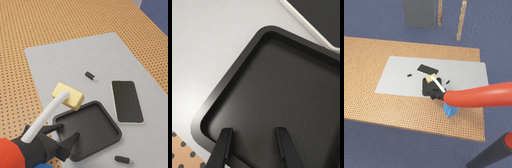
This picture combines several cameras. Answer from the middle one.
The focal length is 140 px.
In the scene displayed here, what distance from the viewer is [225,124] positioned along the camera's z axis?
12.2 centimetres

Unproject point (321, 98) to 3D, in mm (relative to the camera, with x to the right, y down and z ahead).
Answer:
(60, 13, 131)

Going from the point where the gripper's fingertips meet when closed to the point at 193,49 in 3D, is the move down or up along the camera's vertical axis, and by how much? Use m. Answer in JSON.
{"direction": "up", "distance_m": 0.074}

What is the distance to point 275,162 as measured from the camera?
0.366 feet

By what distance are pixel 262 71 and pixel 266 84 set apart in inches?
0.57

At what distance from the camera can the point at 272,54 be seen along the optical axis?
149 millimetres

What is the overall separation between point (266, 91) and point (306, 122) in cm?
4.5

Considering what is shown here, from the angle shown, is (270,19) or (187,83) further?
(270,19)

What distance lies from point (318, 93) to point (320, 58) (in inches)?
1.43

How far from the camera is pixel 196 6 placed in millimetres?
179

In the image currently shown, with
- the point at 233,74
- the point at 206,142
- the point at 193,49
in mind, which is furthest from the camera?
the point at 193,49

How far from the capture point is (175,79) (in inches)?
5.56

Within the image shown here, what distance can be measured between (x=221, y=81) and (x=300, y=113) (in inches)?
2.94

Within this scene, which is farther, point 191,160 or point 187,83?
point 187,83

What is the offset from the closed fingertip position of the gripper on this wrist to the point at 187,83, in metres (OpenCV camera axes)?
(-0.066, -0.037, 0.025)

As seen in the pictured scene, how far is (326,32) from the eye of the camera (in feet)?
0.502

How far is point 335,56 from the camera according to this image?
0.135 meters

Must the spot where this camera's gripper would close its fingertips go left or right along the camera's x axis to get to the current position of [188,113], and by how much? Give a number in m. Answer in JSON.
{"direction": "left", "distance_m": 0.059}

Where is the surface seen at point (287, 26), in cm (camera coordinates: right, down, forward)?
(3.6, -6.8, 16.7)

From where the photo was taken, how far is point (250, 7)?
0.585 ft

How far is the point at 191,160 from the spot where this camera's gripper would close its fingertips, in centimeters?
5.6

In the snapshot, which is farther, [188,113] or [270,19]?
[270,19]

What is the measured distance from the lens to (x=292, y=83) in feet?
0.448

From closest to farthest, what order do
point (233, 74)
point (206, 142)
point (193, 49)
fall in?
1. point (206, 142)
2. point (233, 74)
3. point (193, 49)

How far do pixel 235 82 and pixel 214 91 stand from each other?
0.023 m

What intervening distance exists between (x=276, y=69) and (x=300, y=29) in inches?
2.40

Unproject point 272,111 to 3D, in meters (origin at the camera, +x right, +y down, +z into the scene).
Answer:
(0.015, 0.024, 0.127)
